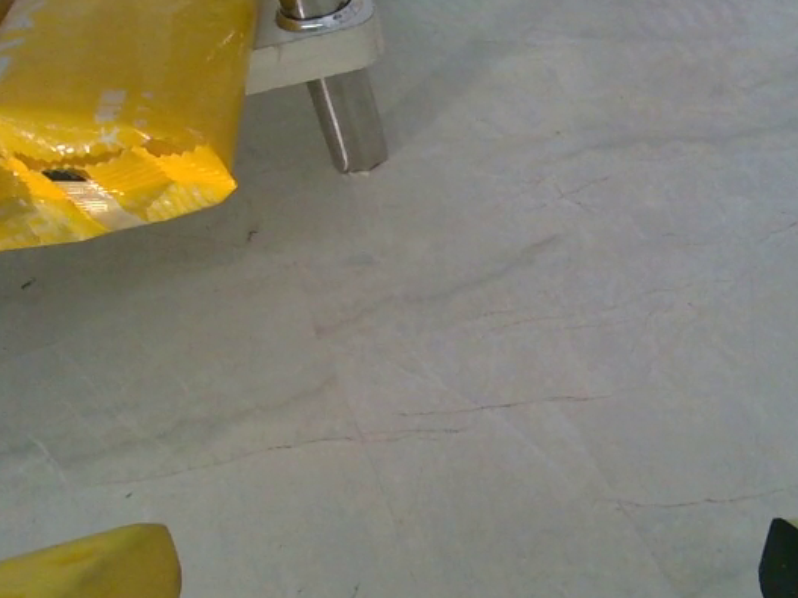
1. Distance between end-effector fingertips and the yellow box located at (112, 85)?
13.9 centimetres.
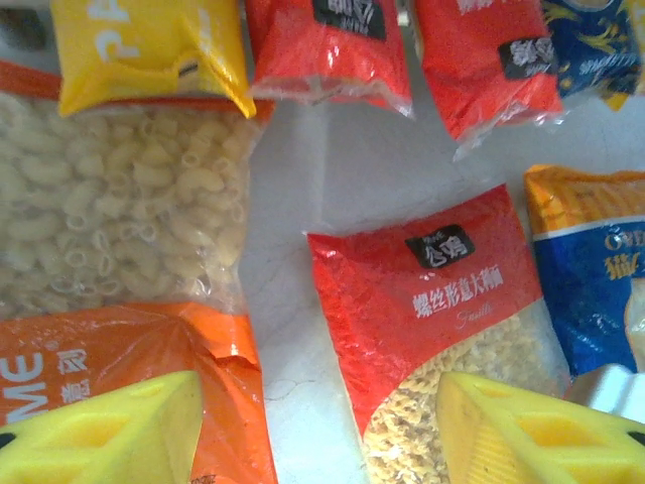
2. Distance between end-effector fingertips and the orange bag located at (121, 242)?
13.1 centimetres.
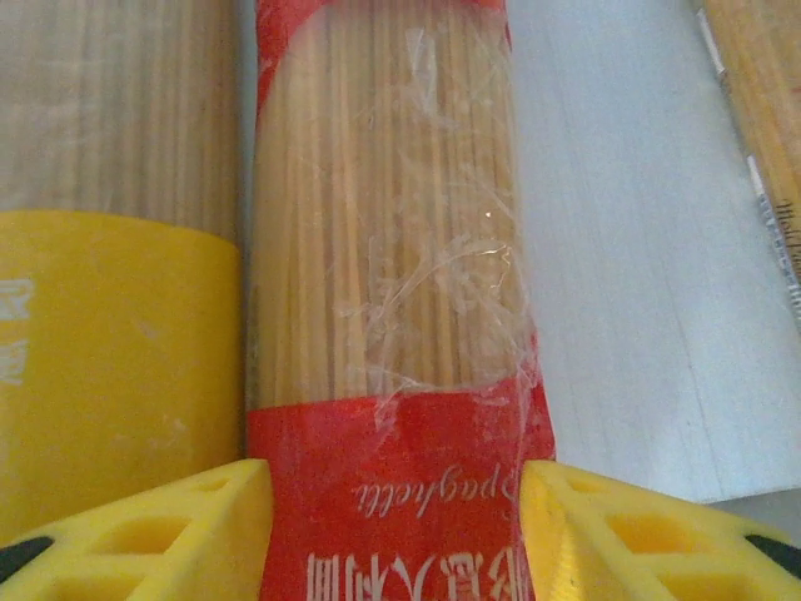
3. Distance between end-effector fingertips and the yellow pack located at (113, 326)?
7.0 centimetres.
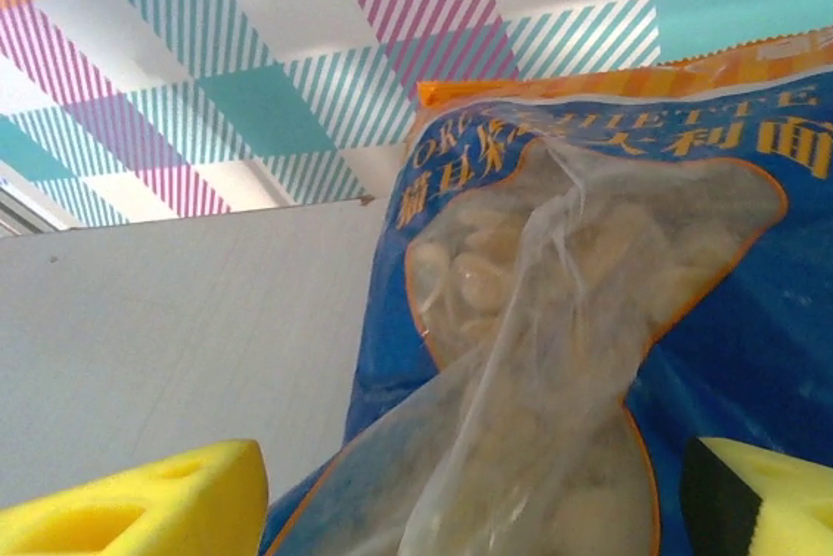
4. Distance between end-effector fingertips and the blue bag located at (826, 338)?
7.9 centimetres.
